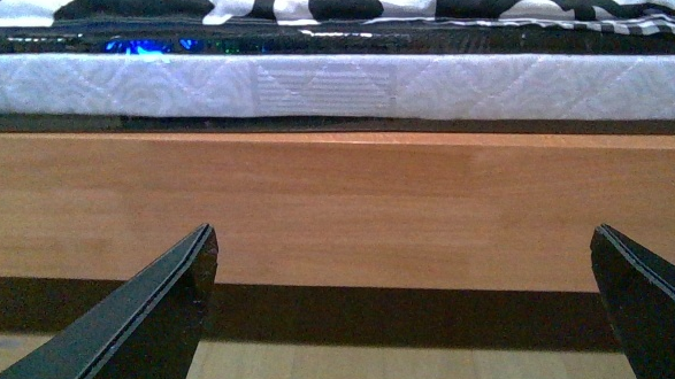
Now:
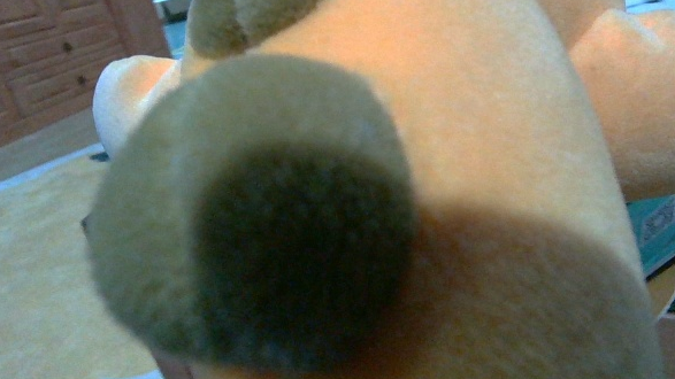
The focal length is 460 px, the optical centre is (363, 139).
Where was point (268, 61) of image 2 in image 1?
out of view
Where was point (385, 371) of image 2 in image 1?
out of view
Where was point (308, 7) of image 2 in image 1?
out of view
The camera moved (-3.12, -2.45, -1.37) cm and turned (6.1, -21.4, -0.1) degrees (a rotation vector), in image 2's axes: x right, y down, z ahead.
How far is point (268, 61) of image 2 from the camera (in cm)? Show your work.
Match in image 1: out of view, so can't triangulate
Estimated depth: about 5.8 cm
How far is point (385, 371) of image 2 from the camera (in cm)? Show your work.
Match in image 1: out of view, so can't triangulate
Estimated depth: about 5.8 cm
